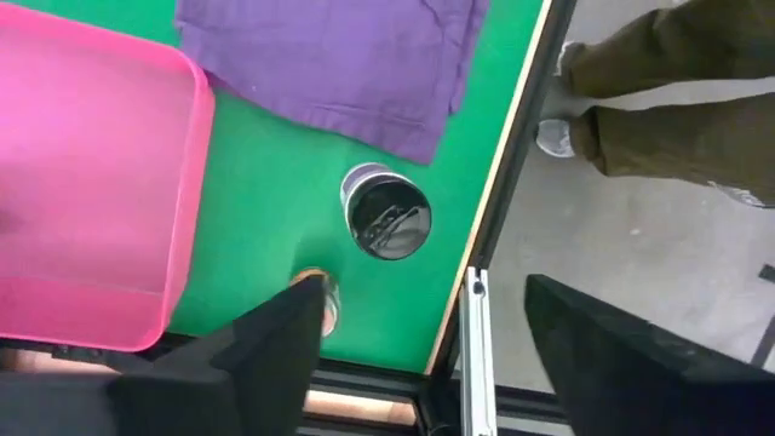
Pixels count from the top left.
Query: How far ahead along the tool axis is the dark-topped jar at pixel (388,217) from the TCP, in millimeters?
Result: around 90 mm
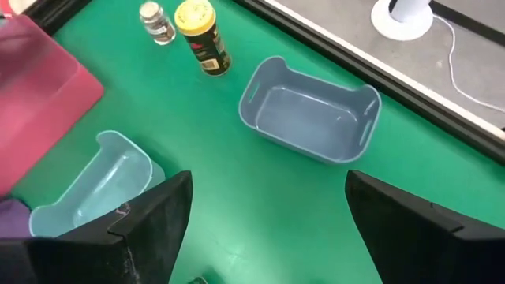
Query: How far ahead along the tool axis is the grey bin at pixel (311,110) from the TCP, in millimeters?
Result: around 257 mm
